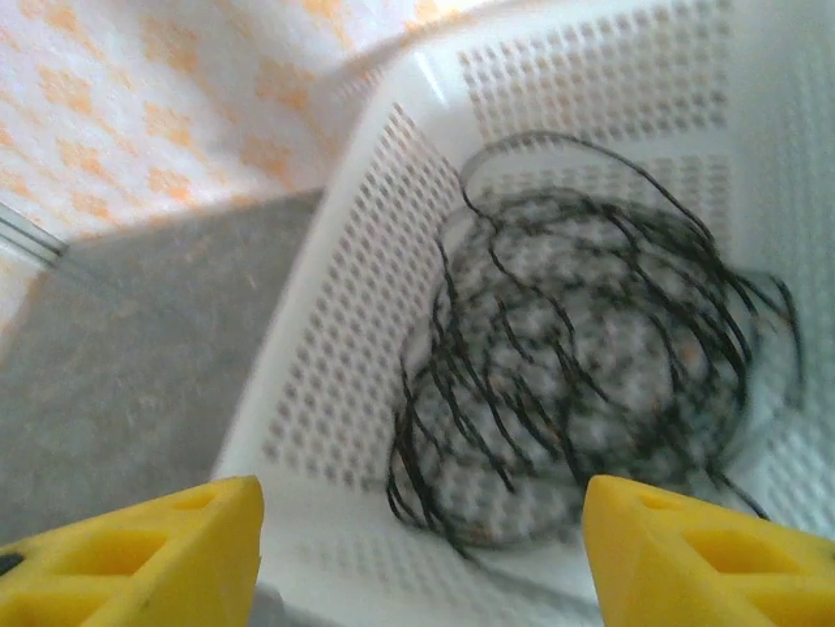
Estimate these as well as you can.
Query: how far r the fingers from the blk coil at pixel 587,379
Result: 21 cm.
